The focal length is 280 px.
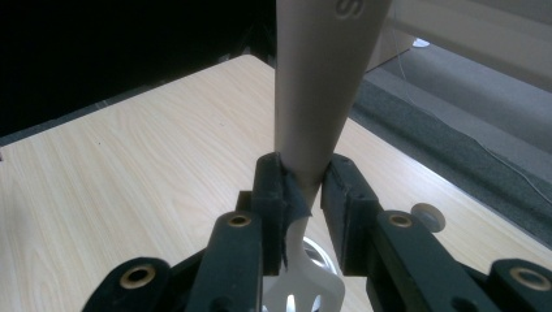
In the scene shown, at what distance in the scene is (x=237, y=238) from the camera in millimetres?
64

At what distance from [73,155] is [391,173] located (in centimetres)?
53.0

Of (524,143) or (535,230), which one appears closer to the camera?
(535,230)

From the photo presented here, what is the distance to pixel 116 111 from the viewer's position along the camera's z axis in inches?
21.39

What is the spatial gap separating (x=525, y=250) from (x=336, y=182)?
0.467 metres

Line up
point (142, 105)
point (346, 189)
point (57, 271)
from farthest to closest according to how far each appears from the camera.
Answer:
1. point (142, 105)
2. point (57, 271)
3. point (346, 189)

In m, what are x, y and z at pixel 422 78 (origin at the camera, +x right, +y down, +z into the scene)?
(0.995, -0.523, 1.907)

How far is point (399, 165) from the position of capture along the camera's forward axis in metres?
0.484

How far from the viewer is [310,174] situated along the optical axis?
3.71 inches

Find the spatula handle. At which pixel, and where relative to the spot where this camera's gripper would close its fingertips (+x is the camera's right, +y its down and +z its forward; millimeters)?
(319,83), offset (1, -23, -47)

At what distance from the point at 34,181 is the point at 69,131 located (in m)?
0.109

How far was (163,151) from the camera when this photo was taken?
0.482 metres

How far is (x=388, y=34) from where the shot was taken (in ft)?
5.943

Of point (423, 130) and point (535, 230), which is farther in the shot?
point (423, 130)

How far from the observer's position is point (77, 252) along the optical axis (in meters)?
0.362

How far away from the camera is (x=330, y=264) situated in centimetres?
36.5

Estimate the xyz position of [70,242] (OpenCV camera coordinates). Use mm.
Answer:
(-270, 115, 371)

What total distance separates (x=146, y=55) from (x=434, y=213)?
2.901ft
